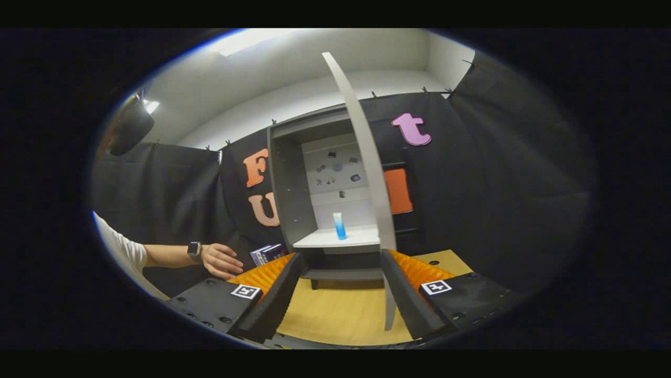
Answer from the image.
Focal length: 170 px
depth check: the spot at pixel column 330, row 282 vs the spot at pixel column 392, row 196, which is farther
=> the spot at pixel column 392, row 196
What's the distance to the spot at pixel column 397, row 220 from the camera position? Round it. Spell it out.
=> eighty-eight centimetres
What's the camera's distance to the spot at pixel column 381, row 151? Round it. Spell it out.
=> eighty-eight centimetres
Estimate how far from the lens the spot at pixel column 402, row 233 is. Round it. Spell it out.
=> eighty-seven centimetres
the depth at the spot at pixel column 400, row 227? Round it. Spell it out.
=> eighty-seven centimetres
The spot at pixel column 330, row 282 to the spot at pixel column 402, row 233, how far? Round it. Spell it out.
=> forty-eight centimetres
